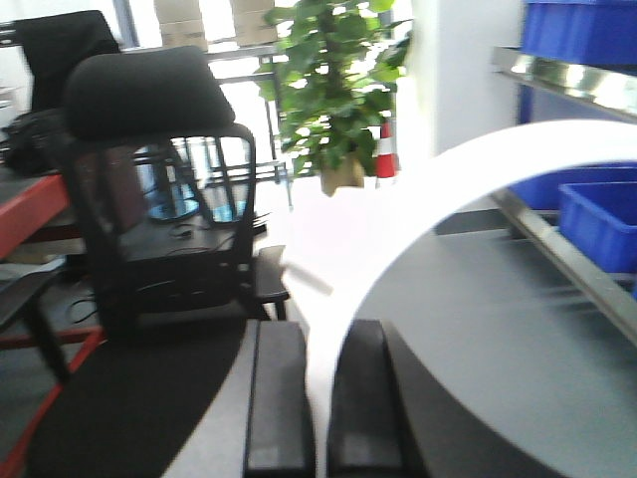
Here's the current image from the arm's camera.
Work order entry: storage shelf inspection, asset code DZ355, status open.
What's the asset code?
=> DZ355
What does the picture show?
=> An indoor workspace with a black office chair, a leafy green plant and blue bins on shelving, seen past dark gripper jaws and a curved white object in the foreground.
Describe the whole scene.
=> A black chair with a headrest stands on the left, with a green plant behind it near a bright window. Metal shelving with blue bins runs along the right side over a grey floor. In front, a blurry white curved object sweeps up to the right from the dark gripper jaws at the bottom.
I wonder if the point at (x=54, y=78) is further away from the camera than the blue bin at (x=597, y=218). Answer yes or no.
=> Yes.
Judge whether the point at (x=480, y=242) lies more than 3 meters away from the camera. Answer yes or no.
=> No.
